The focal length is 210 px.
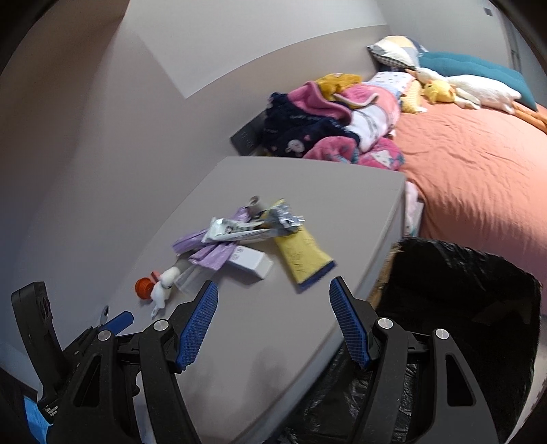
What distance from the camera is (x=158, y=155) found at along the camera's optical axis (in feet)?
1.494

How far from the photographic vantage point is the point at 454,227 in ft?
1.672

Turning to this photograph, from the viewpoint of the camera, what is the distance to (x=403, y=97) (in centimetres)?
80.6

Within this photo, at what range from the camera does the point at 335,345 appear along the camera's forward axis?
232 millimetres

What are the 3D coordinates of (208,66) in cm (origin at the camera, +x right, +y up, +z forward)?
(-18.8, 47.2, 44.7)

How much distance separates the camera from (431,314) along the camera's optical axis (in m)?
0.337

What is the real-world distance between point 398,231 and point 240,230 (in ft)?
0.853

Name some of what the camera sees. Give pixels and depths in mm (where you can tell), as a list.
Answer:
- yellow packet (303, 259): 245 mm
- black-lined bin (461, 307)
- orange cover (479, 170)
- plush toy (471, 89)

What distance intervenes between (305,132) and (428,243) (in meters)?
0.396

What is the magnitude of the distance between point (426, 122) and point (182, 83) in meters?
1.017

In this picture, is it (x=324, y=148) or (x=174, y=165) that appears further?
(x=174, y=165)

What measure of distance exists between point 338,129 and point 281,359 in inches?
19.24

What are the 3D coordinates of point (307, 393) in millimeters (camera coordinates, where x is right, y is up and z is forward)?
(46, -228, 225)

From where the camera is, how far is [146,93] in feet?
1.209

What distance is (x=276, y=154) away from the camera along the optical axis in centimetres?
58.8

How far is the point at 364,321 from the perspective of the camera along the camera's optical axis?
78mm

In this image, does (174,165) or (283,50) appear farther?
(283,50)
